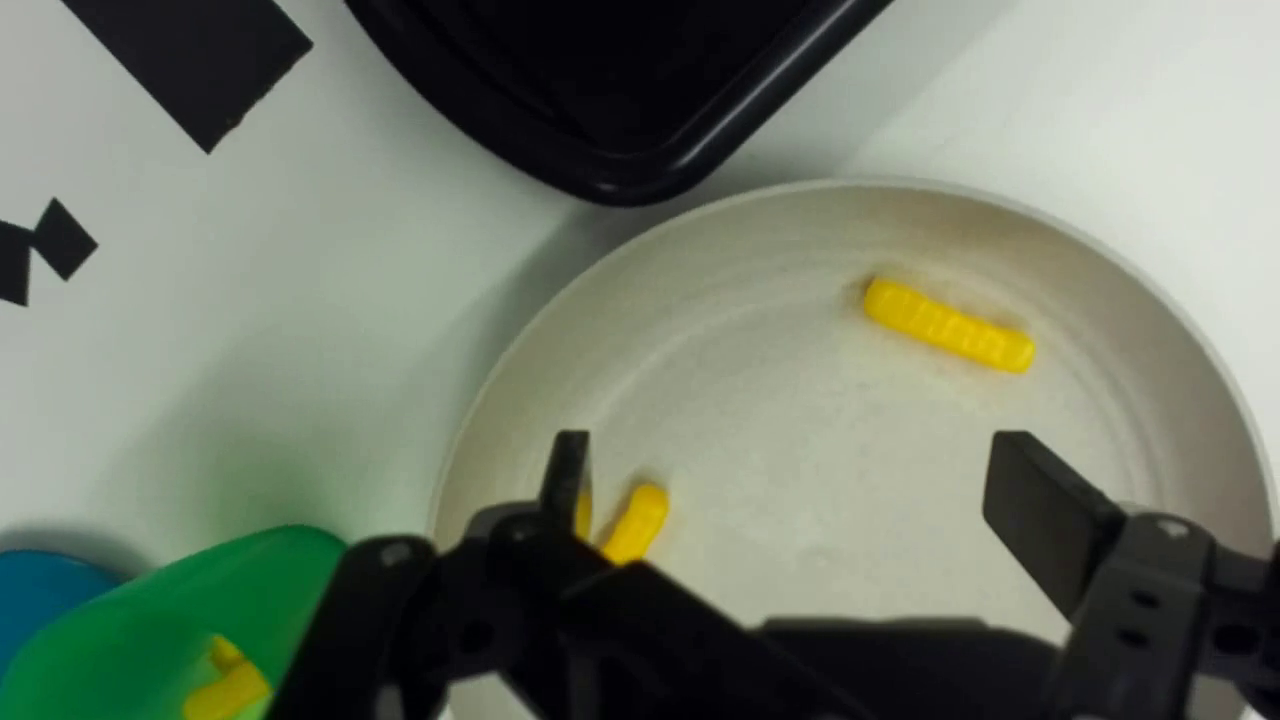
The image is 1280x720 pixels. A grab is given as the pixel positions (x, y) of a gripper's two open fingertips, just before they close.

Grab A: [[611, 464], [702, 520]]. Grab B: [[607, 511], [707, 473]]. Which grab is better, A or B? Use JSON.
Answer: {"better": "A", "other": "slips"}

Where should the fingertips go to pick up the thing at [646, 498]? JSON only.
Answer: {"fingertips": [[595, 491], [689, 536]]}

